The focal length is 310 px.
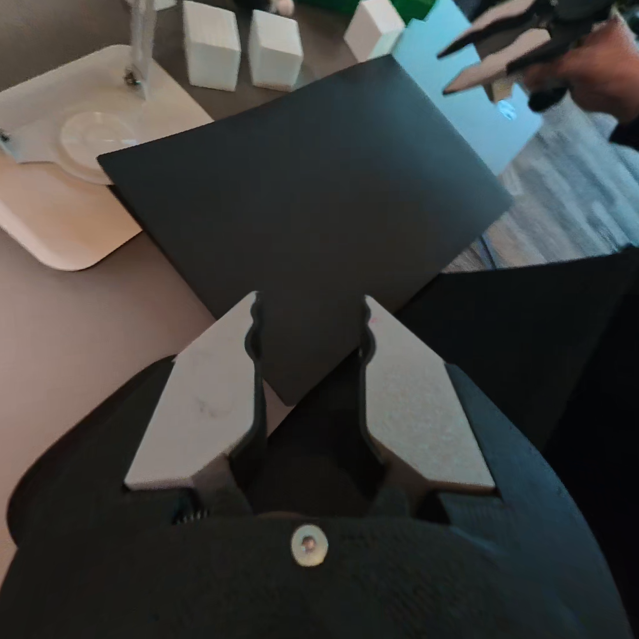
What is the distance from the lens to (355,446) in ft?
0.79

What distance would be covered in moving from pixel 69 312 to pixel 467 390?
31.7 cm

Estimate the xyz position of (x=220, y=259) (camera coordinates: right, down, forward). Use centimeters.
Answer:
(-9.8, -5.9, 30.7)

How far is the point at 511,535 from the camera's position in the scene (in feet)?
0.18

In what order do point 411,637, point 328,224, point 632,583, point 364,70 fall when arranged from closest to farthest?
point 411,637 → point 632,583 → point 328,224 → point 364,70

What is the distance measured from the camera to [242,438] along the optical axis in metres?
0.07

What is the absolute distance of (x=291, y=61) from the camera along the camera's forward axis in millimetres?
367

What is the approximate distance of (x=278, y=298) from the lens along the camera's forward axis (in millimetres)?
319

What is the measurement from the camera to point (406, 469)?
6.5 centimetres

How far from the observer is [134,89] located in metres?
0.32

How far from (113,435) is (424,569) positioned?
68mm

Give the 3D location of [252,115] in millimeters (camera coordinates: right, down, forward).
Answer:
(-78, -236, 367)

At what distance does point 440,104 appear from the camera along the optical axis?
502mm

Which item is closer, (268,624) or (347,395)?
(268,624)

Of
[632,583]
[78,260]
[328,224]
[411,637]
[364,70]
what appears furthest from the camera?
[364,70]

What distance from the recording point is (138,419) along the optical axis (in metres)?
0.07

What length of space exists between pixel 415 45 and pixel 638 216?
2659mm

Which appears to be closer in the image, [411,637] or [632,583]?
[411,637]

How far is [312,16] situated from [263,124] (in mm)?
219

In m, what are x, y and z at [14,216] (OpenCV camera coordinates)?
(-0.262, -0.088, 0.264)

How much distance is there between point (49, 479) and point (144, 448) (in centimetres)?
24.5

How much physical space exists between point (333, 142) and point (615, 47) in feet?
0.98

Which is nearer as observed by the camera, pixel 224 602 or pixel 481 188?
pixel 224 602
